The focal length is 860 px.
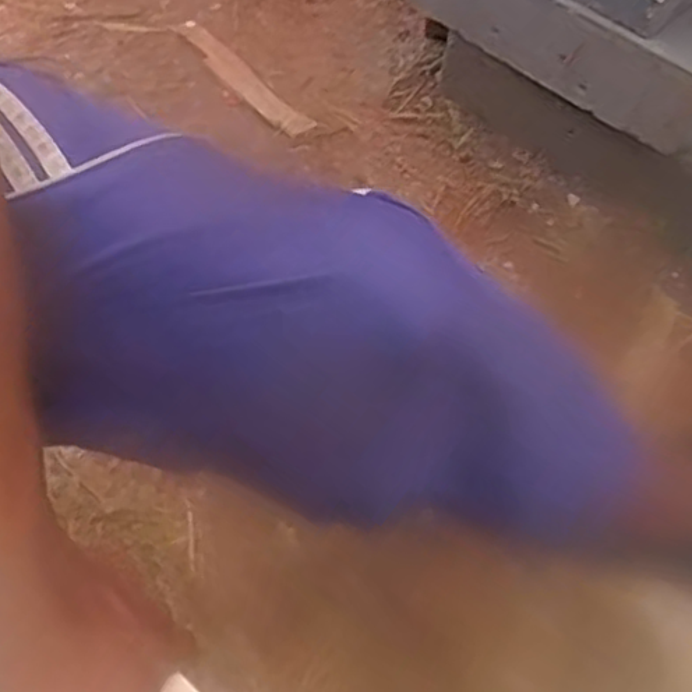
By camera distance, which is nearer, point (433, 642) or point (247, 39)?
point (433, 642)

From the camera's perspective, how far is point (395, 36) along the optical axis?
45.08 inches

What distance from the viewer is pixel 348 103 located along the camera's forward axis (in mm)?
1046

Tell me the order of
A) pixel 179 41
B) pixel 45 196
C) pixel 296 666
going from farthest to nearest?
pixel 179 41
pixel 296 666
pixel 45 196

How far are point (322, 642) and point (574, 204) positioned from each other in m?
0.545

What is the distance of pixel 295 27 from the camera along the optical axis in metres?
1.151

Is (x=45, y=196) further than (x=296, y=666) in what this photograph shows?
No

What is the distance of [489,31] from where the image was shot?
93.4cm

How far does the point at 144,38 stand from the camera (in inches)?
44.52

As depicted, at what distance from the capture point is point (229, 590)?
0.725 m

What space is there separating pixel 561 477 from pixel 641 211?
52.9 cm

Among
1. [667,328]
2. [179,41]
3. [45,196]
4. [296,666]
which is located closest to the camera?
[45,196]

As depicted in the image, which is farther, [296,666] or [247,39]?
[247,39]

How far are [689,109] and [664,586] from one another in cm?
43.2

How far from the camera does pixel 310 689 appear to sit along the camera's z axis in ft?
2.311

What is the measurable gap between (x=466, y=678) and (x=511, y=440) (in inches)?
11.65

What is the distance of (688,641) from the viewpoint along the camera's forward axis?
2.369 ft

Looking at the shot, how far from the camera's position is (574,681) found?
2.333 feet

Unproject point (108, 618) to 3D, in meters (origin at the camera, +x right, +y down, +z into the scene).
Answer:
(-0.119, 0.135, 0.437)

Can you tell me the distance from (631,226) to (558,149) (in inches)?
4.58

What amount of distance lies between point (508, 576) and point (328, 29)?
0.749 meters

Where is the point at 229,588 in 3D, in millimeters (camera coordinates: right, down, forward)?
(-97, 195, 726)

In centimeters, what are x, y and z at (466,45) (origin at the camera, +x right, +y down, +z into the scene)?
(13.6, -33.9, 96.1)
